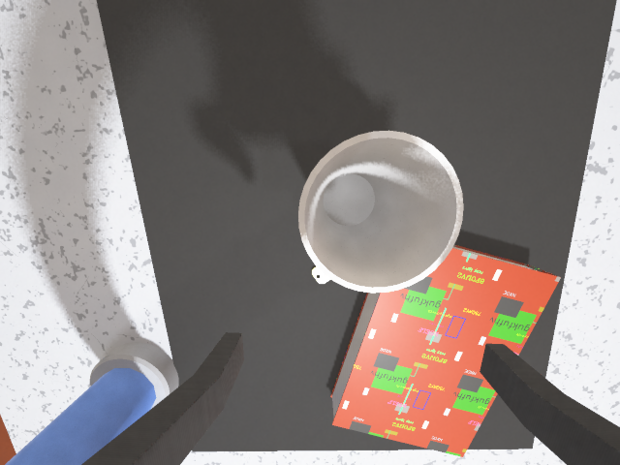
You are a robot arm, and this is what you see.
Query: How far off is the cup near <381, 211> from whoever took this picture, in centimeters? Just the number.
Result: 20
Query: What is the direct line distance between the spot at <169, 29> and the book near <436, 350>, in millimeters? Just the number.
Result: 369
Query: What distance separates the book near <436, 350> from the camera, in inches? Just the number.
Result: 8
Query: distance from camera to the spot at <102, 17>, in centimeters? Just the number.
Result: 19
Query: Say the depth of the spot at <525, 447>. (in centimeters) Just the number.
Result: 28
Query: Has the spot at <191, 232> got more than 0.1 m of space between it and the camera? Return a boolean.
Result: True
